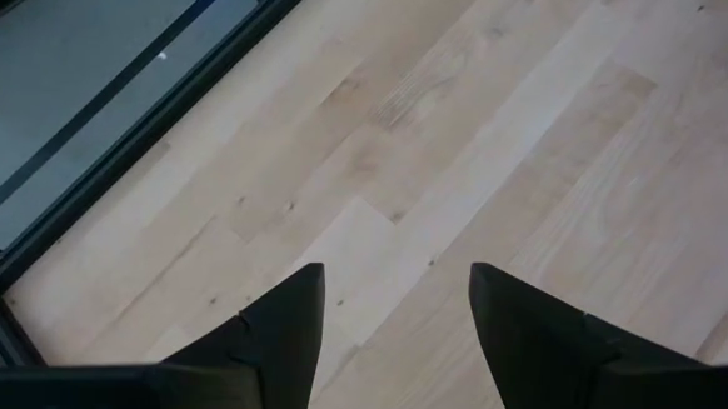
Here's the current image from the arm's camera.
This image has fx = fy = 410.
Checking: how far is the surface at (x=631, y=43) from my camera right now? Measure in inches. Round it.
15 in.
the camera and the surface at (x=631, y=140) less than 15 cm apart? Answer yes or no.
No.
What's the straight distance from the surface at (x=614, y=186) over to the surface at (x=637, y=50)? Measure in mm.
141 mm.
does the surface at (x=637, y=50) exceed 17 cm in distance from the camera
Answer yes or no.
Yes.
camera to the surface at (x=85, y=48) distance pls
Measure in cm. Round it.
168 cm.
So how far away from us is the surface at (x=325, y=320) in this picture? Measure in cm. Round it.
34 cm.
